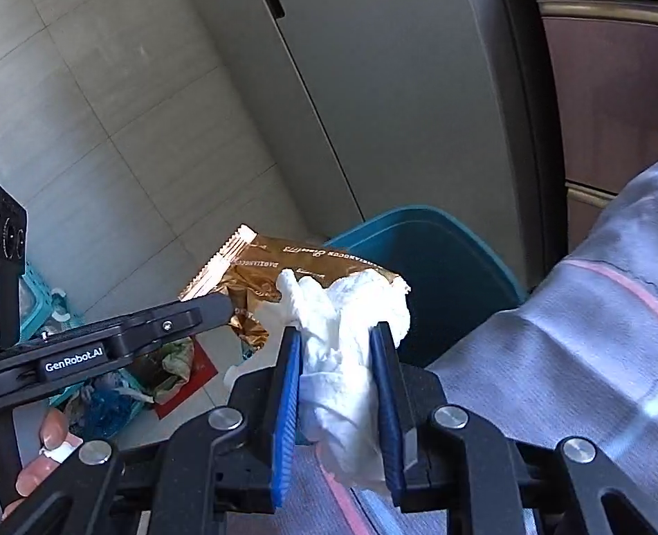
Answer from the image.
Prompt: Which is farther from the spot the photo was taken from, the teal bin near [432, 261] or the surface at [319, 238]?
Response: The surface at [319, 238]

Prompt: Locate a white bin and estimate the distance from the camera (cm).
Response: No white bin in view

